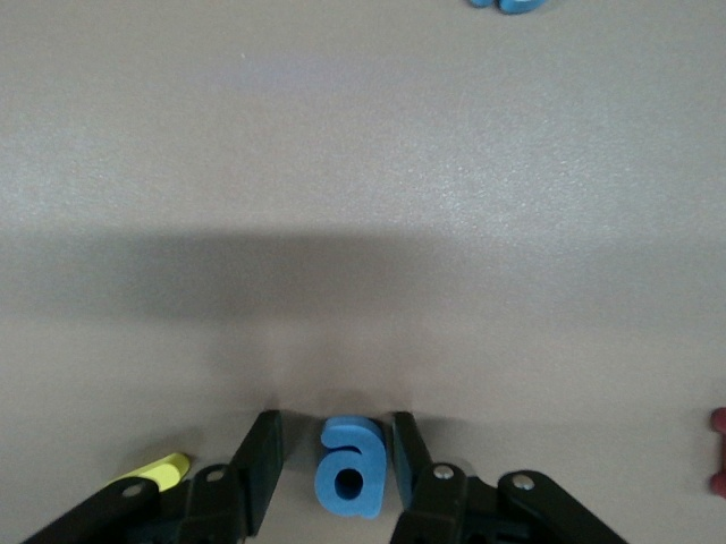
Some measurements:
Query: What's the z-distance of pixel (81,494) from the camera in centimetres? Answer in a sentence.
Result: I'd say 15.9 cm.
Query: Pixel (179,243) — depth in centimetres? Answer in a sentence.
Result: I'd estimate 14.8 cm.
Query: So how far is pixel (207,387) from pixel (575,221) in centimetres? Tell me briefly.
Result: Around 13.8 cm, point to point.
Query: Could you work out the distance between pixel (81,494) and pixel (381,478) in centimetres? Tell me briefly.
Result: Straight line: 11.0 cm.
Query: Please give distance of pixel (362,133) from pixel (180,254). Use centimetres. Tell me briefly.
Result: 7.3 cm
Query: Depth estimate for pixel (575,221), please. Use centimetres. Answer in a sentence.
Result: The camera is 14.5 cm from pixel (575,221).
